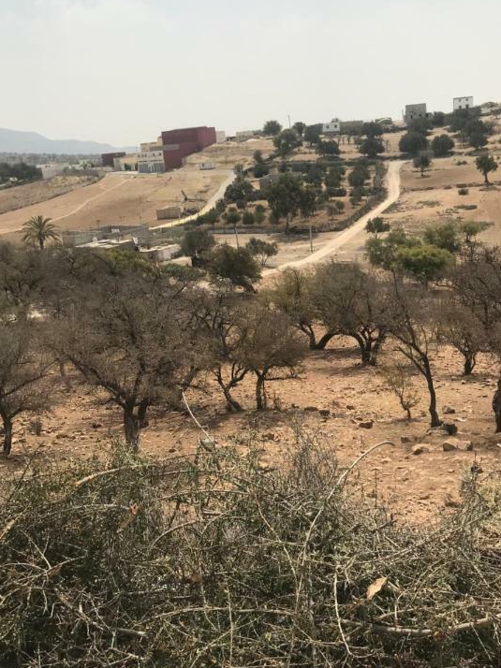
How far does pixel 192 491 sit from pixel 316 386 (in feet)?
55.8

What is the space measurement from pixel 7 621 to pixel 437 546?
128 inches

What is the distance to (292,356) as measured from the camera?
18868 mm

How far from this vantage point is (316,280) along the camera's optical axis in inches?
1072

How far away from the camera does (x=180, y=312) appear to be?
19.3m

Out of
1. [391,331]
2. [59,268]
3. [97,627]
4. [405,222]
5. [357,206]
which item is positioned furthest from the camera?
[357,206]

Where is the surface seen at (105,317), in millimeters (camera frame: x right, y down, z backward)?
(-4065, -461, -17345)

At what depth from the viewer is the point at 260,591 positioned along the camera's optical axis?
4773 millimetres

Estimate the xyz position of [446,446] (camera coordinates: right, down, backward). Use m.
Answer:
(3.92, 2.26, -12.14)

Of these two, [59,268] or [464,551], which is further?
[59,268]

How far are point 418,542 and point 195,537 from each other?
72.6 inches

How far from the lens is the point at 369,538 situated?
4.78m

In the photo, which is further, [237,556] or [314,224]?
[314,224]

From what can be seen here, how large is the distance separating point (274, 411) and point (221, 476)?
13324mm

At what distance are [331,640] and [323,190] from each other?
78.1 metres

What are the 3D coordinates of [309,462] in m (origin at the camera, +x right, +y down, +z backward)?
(0.58, 1.27, -6.01)

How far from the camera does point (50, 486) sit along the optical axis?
201 inches

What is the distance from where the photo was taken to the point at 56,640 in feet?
15.3

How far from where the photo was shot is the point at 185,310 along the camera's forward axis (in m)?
19.6

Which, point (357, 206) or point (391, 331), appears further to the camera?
point (357, 206)

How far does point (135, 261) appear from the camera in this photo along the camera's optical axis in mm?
39344

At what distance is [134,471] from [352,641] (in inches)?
88.8

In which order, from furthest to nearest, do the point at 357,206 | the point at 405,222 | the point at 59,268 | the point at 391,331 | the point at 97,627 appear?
the point at 357,206 → the point at 405,222 → the point at 59,268 → the point at 391,331 → the point at 97,627
